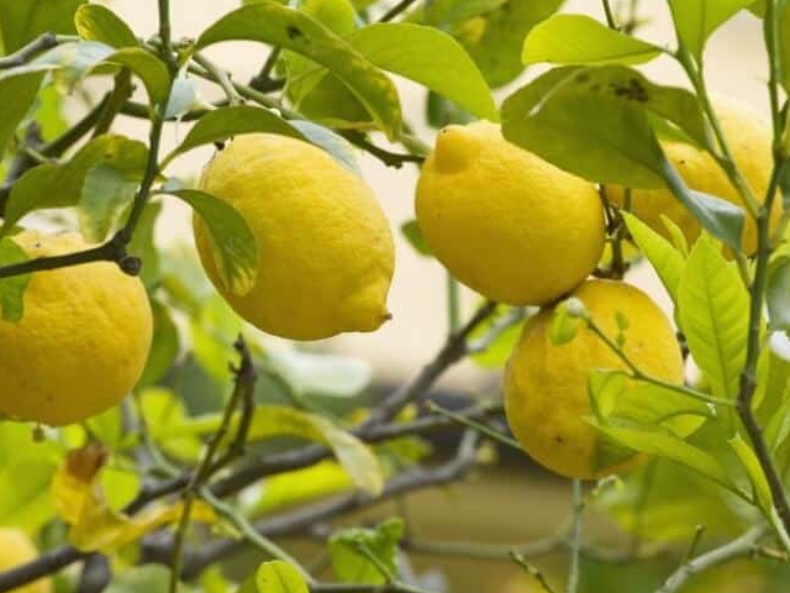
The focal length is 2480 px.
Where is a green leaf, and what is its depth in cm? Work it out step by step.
Pixel: (315, 50)
Opposite edges: (231, 12), (399, 106)
Size in the image = √((399 - 231)² + (106 - 12)²) = 193 px
Physical size ≈ 6.7 cm
Depth = focal length · physical size / size in the image = 2480 · 6.7 / 193 = 86.1 cm
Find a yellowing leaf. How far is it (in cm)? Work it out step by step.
Pixel: (98, 510)
Opposite edges: (52, 484), (210, 521)
Size in the image = √((210 - 52)² + (521 - 484)²) = 162 px
Physical size ≈ 7.7 cm
Depth = focal length · physical size / size in the image = 2480 · 7.7 / 162 = 117.9 cm
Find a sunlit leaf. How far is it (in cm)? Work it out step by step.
Pixel: (714, 316)
Opposite edges: (702, 237), (726, 397)
Size in the image = √((726 - 702)² + (397 - 237)²) = 162 px
Physical size ≈ 5.8 cm
Depth = focal length · physical size / size in the image = 2480 · 5.8 / 162 = 88.8 cm
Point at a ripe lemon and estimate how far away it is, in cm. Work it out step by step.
Pixel: (301, 237)
Opposite edges: (240, 136), (361, 331)
Size in the image = √((361 - 240)² + (331 - 136)²) = 229 px
Physical size ≈ 8.6 cm
Depth = focal length · physical size / size in the image = 2480 · 8.6 / 229 = 93.1 cm
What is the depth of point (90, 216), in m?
0.876
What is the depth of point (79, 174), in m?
0.903
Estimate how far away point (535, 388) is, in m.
0.954
